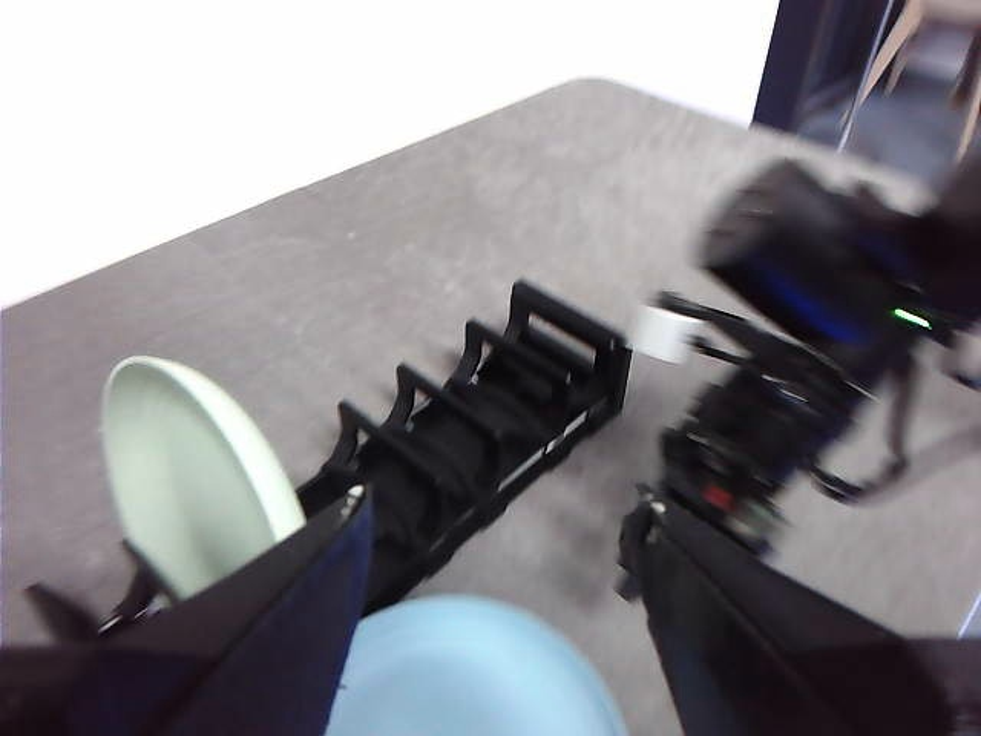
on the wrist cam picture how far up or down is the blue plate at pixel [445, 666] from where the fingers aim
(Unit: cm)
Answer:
Down by 25.0 cm
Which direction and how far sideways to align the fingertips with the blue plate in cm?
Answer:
Left by 3.5 cm
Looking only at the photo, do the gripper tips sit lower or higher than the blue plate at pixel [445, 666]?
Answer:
Higher
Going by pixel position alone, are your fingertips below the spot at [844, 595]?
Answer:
No
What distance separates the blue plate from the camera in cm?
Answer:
42.9 cm
